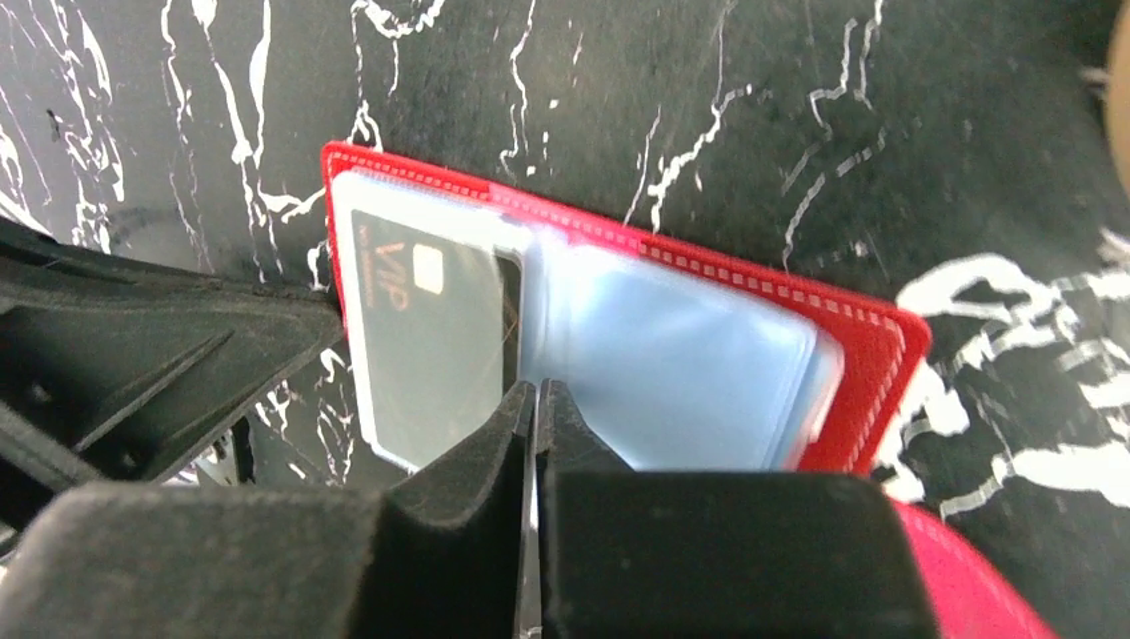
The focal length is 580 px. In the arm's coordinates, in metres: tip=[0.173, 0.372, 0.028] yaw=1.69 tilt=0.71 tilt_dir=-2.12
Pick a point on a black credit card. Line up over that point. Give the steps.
Black credit card: pixel (441, 286)
Spot straight below the gripper: (562, 372)
Gap right in the picture ≈ -0.025 m
Gap up in the picture ≈ 0.025 m
Picture right, in the arm's axes = (cos(yaw), sin(yaw)) = (cos(1.69), sin(1.69)) = (-0.119, 0.993)
Picture up, in the arm's axes = (-sin(yaw), cos(yaw)) = (-0.993, -0.119)
Move = gap right × picture right + gap up × picture up = -0.025 × (-0.119, 0.993) + 0.025 × (-0.993, -0.119) = (-0.022, -0.028) m
Target = tip + move = (0.173, 0.372) + (-0.022, -0.028) = (0.151, 0.344) m
Distance to move = √((-0.022)² + (-0.028)²) = 0.036 m
Lined up to begin with (within 0.02 m)? 0.036 ≥ 0.02, so no
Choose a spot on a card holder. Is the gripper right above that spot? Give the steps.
Card holder: pixel (869, 340)
Spot straight below the gripper: (562, 372)
Gap right in the picture ≈ 0.071 m
Gap up in the picture ≈ 0.031 m
Picture right, in the arm's axes = (cos(yaw), sin(yaw)) = (cos(1.69), sin(1.69)) = (-0.119, 0.993)
Picture up, in the arm's axes = (-sin(yaw), cos(yaw)) = (-0.993, -0.119)
Move = gap right × picture right + gap up × picture up = 0.071 × (-0.119, 0.993) + 0.031 × (-0.993, -0.119) = (-0.039, 0.067) m
Target = tip + move = (0.173, 0.372) + (-0.039, 0.067) = (0.134, 0.439) m
Distance to move = √((-0.039)² + 0.067²) = 0.078 m
Lined up (within 0.02 m)? 0.078 ≥ 0.02, so no
